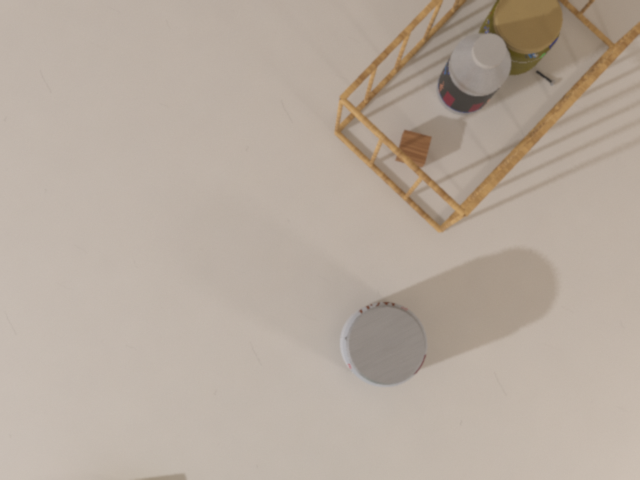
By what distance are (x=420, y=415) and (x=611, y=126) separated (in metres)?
0.37

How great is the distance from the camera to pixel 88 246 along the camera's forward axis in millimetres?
1154

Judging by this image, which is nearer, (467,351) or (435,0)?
(435,0)

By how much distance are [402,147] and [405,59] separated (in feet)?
0.33

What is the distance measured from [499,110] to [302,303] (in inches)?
11.54

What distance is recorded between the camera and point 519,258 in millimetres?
1159

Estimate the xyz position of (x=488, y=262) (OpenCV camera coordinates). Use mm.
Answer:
(177, 24, 1158)

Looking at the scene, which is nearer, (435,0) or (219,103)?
(435,0)

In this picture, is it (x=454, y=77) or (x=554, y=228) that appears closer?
(x=454, y=77)

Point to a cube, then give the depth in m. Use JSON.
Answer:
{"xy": [415, 147], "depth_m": 1.136}

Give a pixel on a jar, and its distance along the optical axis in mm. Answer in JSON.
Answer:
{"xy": [525, 29], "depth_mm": 1071}

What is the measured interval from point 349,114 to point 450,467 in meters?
0.38

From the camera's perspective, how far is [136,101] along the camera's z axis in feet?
3.83

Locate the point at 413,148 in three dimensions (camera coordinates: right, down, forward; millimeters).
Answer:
(97, -95, 1136)

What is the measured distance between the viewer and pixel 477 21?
1.18 m

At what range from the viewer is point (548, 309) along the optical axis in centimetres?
115.5

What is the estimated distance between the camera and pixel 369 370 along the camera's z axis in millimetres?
1044

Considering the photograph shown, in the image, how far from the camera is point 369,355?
1045 mm

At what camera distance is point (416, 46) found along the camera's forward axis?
3.829ft
